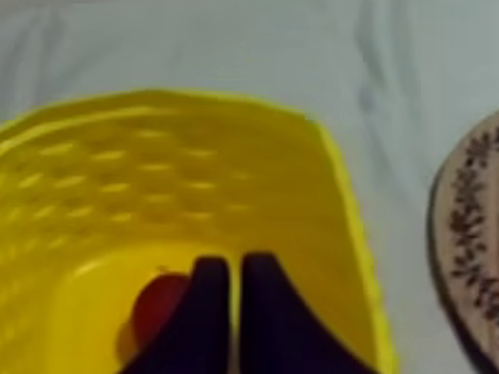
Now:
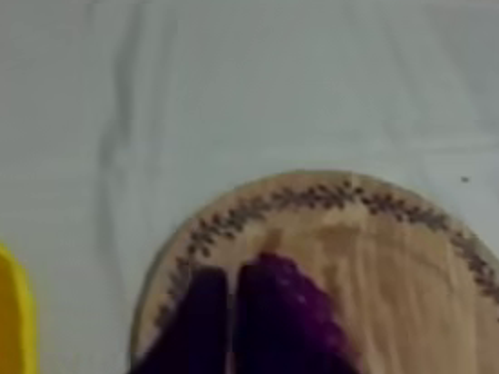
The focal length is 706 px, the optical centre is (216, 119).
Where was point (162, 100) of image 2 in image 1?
[407, 59]
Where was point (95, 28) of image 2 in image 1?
[328, 15]
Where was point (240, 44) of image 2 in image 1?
[466, 10]
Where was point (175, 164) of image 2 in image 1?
[433, 106]
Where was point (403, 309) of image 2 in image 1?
out of view
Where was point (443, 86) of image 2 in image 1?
out of view
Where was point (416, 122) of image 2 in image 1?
out of view
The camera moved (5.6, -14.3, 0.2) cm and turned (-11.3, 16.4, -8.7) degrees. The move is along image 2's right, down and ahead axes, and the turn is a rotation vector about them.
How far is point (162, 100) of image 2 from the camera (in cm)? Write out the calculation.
In image 1: (407, 59)
Lens distortion: too large to triangulate
Estimated depth ≈ 60.0 cm
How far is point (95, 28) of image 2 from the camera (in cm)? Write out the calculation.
In image 1: (328, 15)
Lens distortion: small
Without the rotation = (328, 15) rotated by (11.3, -16.4, 8.7) degrees = (151, -129)
Parallax in y = -129 − 28 = -157 px
Pixels from centre = -129 − 119 = -248 px
Depth = (focal length × move down − pixels from centre × move ahead) / parallax = (706 × (-14.3) − (-248) × 0.2) / (-157) = (-10095.8 − (-49.6)) / (-157) = -10046.2 / (-157) = 64.0 cm
